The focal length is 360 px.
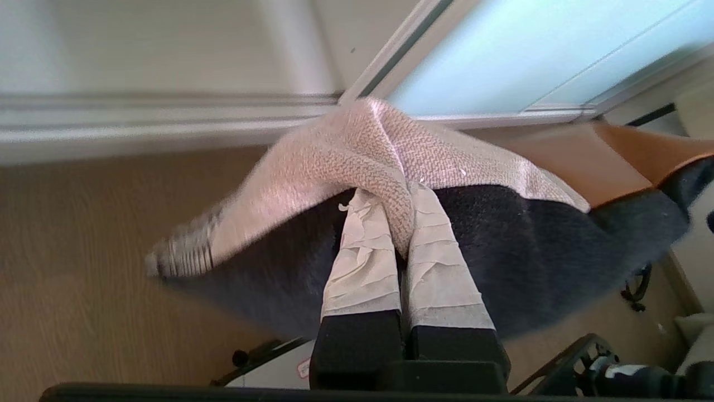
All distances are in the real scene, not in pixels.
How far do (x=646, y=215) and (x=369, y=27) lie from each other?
0.707 metres

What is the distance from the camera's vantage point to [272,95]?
0.937 meters

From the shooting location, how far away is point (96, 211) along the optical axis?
69.7cm

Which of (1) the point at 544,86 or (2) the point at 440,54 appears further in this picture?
(1) the point at 544,86

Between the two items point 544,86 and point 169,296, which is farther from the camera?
point 544,86

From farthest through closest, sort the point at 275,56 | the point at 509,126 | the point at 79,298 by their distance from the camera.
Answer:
the point at 509,126 → the point at 275,56 → the point at 79,298

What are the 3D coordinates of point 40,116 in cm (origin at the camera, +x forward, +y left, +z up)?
(65.1, 58.0, 16.3)

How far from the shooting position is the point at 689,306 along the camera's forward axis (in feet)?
5.522

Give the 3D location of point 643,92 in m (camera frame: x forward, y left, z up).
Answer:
(1.568, -1.241, 0.497)

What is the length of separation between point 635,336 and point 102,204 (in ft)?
6.146

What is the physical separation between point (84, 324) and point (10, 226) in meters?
0.211

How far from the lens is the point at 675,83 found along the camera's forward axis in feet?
4.716

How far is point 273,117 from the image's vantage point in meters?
0.918

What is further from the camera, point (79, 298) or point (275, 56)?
point (275, 56)

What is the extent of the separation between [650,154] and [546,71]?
0.969 meters

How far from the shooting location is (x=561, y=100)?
4.873ft

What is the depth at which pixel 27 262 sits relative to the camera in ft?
2.038

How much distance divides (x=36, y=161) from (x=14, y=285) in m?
0.219

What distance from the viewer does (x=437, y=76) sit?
2.873ft

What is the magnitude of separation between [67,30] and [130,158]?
279mm

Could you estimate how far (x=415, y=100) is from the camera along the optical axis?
950 millimetres

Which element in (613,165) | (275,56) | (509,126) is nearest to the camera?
(613,165)

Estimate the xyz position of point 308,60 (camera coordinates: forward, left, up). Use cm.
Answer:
(98.3, 13.8, 39.7)
